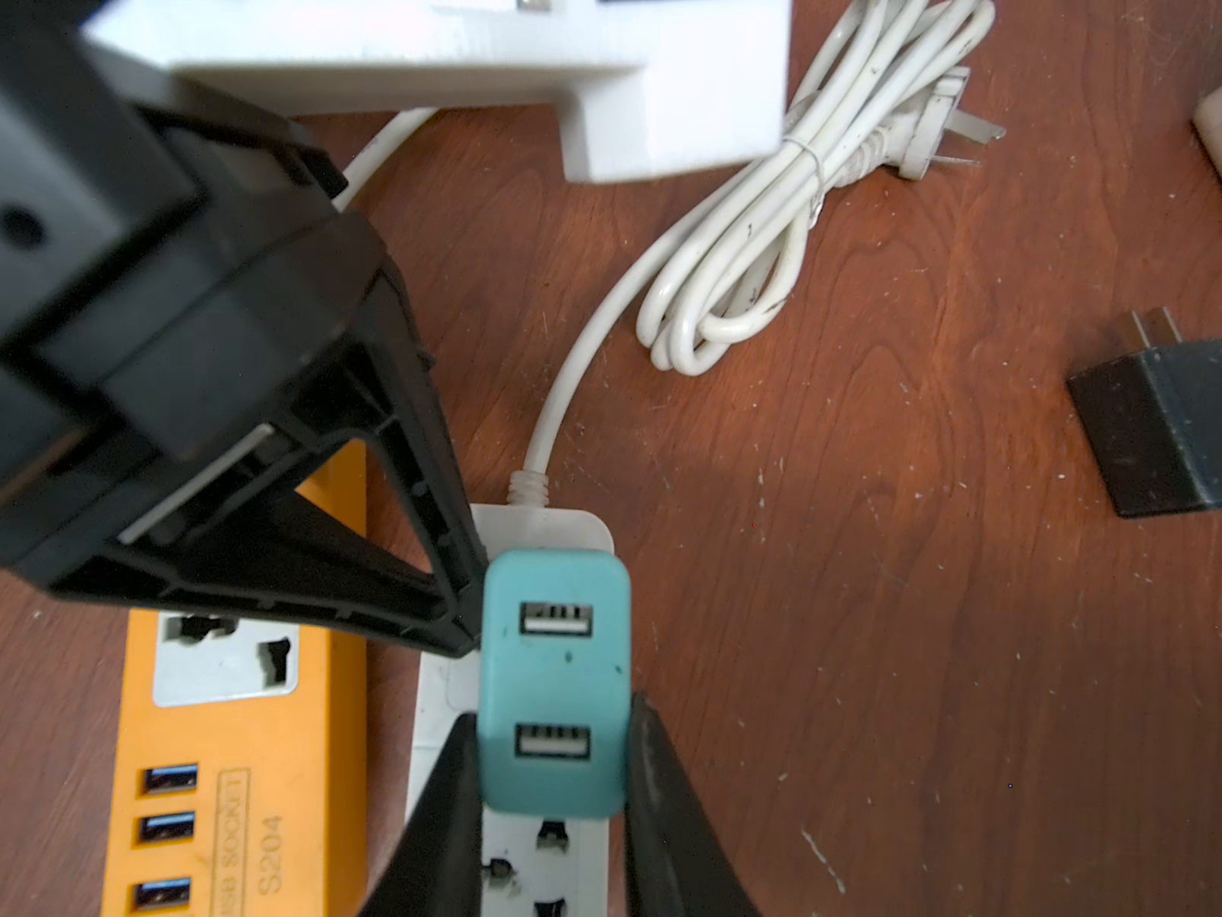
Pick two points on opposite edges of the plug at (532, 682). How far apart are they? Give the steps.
Physical size: about 2.4 cm
Opposite edges: (479, 680), (630, 686)
Size in pixels = sqrt((630 - 479)^2 + (686 - 680)^2) = 151 px
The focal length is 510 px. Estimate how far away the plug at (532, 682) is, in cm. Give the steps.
Depth = focal length * physical size / size in pixels = 510 * 2.4 / 151 = 8.1 cm
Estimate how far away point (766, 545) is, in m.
0.172
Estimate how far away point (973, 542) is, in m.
0.178
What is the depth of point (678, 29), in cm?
7.1
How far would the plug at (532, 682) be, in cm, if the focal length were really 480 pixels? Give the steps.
Depth = focal length * physical size / size in pixels = 480 * 2.4 / 151 = 7.6 cm
